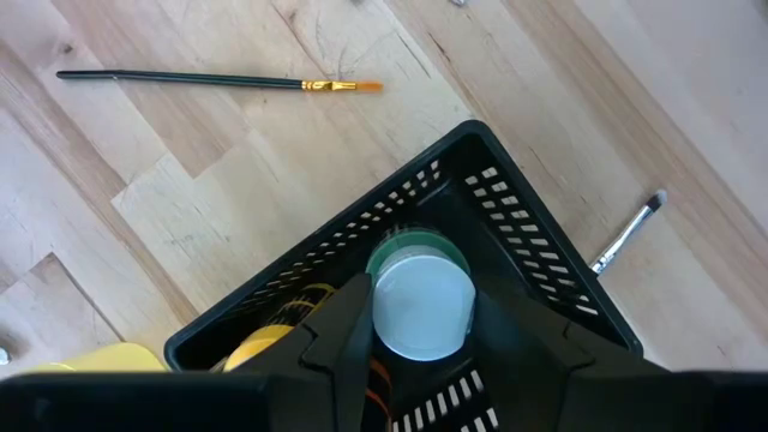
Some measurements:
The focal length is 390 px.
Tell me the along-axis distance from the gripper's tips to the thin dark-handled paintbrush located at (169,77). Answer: 0.114 meters
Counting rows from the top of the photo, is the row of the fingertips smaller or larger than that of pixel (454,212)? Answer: Larger
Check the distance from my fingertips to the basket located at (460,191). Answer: 0.093 meters
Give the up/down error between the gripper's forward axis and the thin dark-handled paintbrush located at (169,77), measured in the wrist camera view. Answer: Up by 0.057 meters
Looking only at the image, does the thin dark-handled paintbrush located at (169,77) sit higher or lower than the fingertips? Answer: Higher
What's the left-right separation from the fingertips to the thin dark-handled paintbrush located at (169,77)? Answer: Left by 0.122 meters
